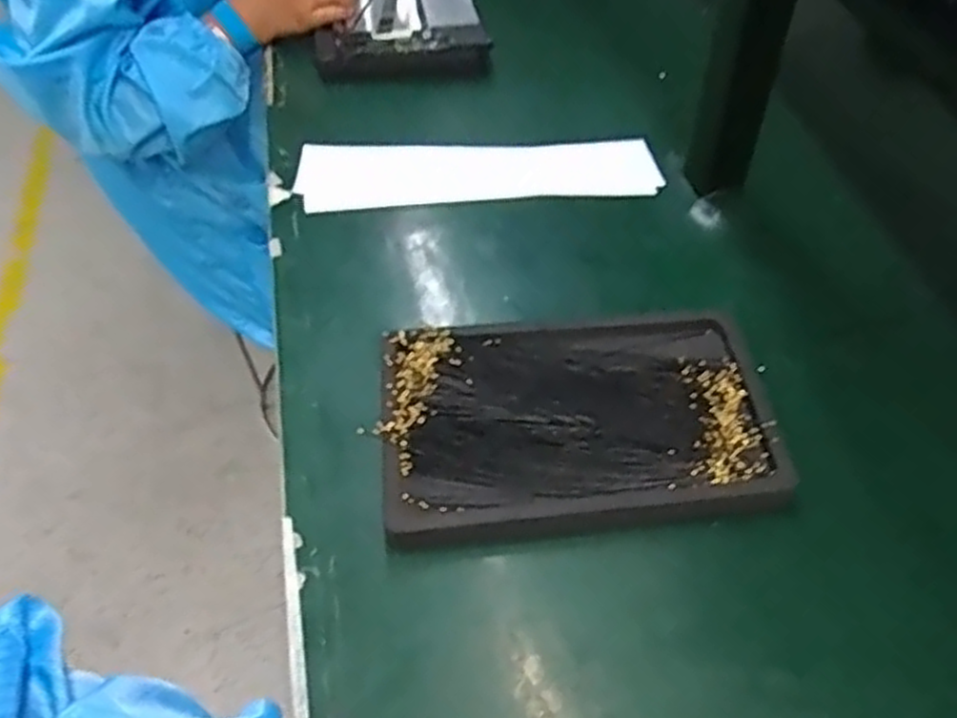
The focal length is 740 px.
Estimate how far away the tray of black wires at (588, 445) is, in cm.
47.7
